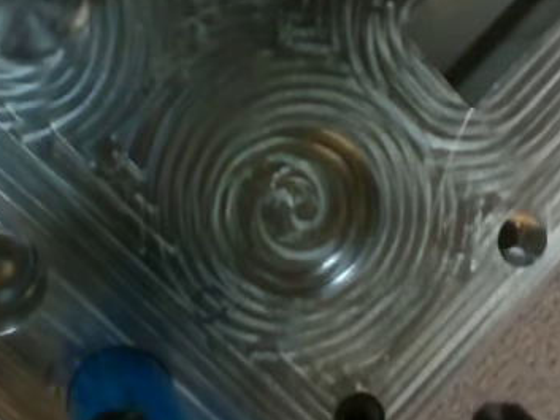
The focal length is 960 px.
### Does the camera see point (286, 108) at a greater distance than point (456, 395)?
nope

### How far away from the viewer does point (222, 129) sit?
6.7 inches

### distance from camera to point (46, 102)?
6.3 inches

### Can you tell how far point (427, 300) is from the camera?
7.3 inches

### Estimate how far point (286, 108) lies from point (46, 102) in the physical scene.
1.6 inches

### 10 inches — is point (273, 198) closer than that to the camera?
yep

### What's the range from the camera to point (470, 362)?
7.5 inches

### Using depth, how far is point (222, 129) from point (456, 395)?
4.8 inches

